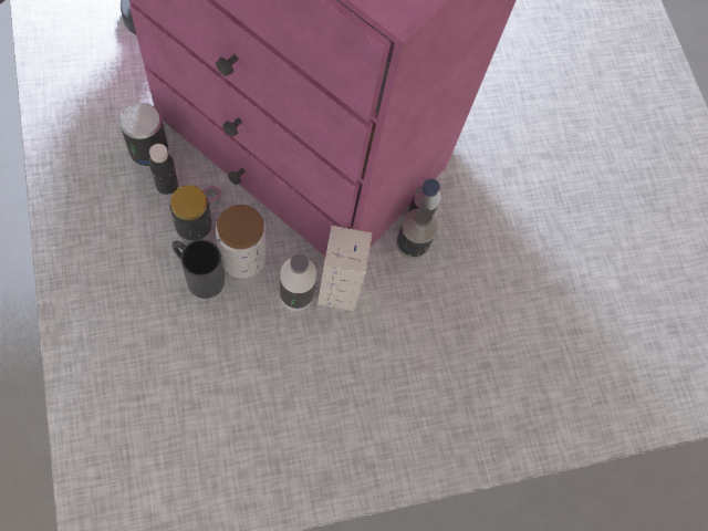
Q1. Roughly how far is the mug at (201,262) from pixel (417,229) in the actual scene?
A1. 0.39 m

Q2. Guess how far the mug at (201,262) is from the lens.
A2. 1.46 m

Q3. Which one's further back, the bottle at (298,282) or pixel (687,64)?
A3. pixel (687,64)

Q4. Estimate the camera's range to the jar at (190,212).
A4. 1.40 m

Q5. Camera-to-pixel (122,0) range?
A5. 1.63 m

Q6. Work out which of pixel (235,241) and pixel (127,19) is closer to the camera.
A6. pixel (235,241)

Q7. What's the depth of pixel (239,273) in this frame?
A7. 1.45 m

